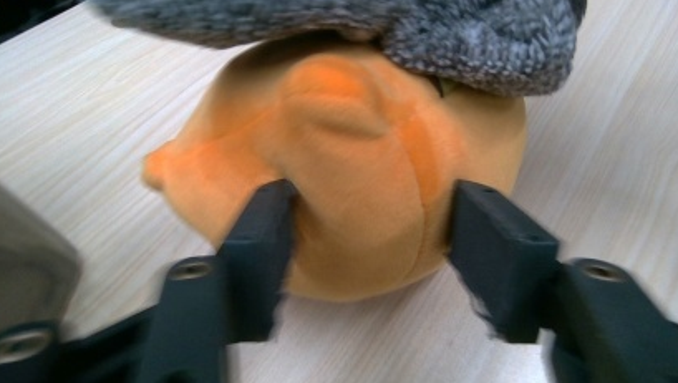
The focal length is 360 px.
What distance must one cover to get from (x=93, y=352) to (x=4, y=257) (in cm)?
13.0

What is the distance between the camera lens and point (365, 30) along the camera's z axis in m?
0.105

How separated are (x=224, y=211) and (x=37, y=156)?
0.235 m

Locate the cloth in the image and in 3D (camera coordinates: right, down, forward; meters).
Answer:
[455, 33], at (0.029, -0.039, 0.089)

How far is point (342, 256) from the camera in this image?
97 mm

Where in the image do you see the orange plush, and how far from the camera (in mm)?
(365,158), 90 mm

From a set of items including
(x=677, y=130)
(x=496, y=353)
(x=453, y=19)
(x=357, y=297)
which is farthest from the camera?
(x=677, y=130)

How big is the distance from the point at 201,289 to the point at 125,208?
184 millimetres

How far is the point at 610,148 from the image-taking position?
19.9cm

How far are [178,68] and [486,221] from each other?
0.289m

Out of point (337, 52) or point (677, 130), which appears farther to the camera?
point (677, 130)

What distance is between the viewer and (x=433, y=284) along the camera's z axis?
0.548 ft

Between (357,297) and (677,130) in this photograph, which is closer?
(357,297)

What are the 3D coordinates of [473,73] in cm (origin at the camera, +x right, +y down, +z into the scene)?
(3.4, -3.0, 9.1)

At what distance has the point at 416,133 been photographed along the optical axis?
0.091 m

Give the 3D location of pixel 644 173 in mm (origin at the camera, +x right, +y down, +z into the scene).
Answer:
(162, -10, 187)

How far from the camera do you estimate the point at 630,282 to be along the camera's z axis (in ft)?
0.212

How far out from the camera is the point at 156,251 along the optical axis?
7.68 inches

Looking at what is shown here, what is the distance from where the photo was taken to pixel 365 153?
0.293 feet
